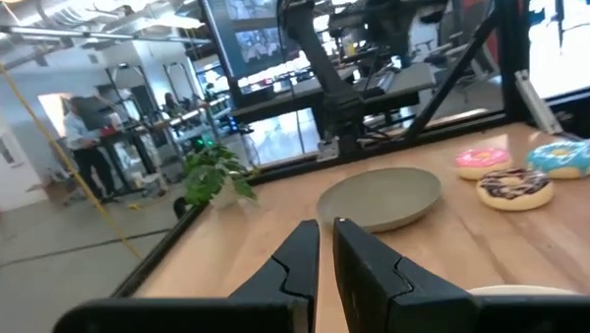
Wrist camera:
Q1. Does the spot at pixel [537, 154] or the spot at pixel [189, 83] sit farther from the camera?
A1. the spot at pixel [189, 83]

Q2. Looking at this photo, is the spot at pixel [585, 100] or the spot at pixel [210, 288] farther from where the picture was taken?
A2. the spot at pixel [585, 100]

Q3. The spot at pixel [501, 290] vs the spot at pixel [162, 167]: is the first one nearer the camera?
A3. yes

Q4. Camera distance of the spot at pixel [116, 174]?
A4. roughly 3965 millimeters

